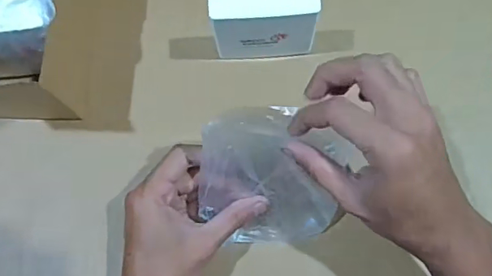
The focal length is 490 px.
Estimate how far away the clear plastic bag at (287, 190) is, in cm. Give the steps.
Endpoints: (199, 164), (364, 164)
True span ≈ 12.9 cm
Apparent span = 364 - 199 = 165 px
Depth = focal length * true span / apparent span = 490 * 12.9 / 165 = 38.3 cm
